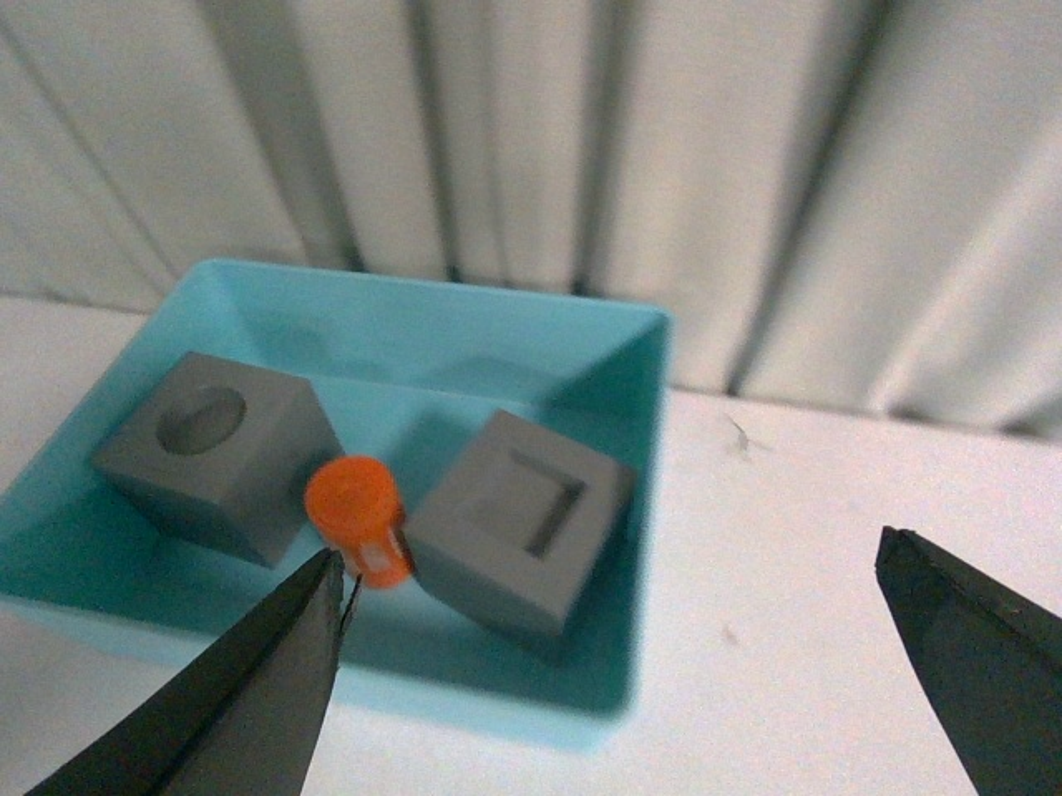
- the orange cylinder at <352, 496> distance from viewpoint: 0.340 metres
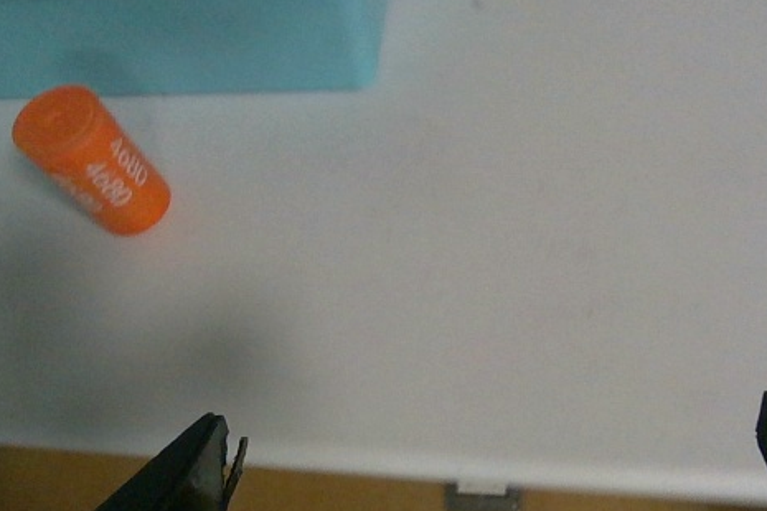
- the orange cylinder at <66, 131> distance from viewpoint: 0.320 metres
